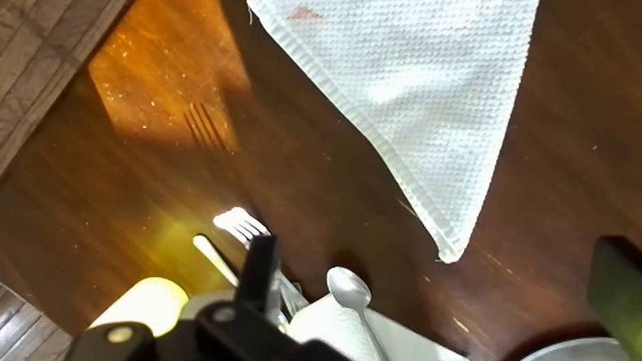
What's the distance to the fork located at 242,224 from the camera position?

about 50.6 cm

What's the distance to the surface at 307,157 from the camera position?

about 47.3 cm

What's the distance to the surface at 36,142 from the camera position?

about 50.3 cm

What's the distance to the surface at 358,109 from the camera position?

about 44.2 cm

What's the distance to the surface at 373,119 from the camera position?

about 44.4 cm

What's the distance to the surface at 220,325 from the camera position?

about 11.1 cm

